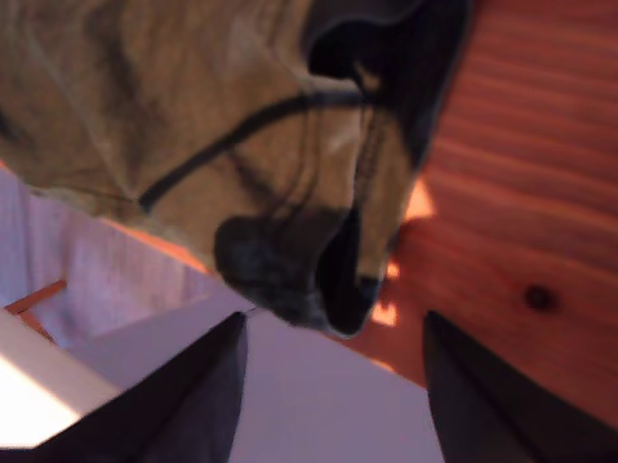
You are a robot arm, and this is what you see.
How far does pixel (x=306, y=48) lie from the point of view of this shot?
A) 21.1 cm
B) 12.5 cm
B

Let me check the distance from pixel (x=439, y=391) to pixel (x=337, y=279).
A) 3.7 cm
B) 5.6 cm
A

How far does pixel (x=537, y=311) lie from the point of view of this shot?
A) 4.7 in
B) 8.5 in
A

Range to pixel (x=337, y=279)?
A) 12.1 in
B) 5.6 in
B

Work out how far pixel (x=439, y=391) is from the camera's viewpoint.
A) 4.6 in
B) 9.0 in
A

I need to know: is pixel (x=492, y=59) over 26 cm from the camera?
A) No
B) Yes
A

